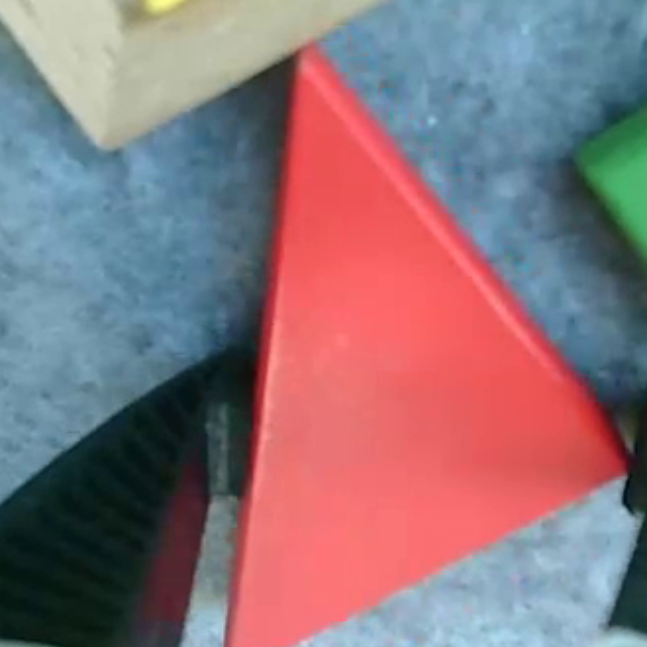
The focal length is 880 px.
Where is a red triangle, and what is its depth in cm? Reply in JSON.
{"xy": [426, 424], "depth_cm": 10.6}
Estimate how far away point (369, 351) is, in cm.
10.1
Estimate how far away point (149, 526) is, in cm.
9.0
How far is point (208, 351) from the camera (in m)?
0.12
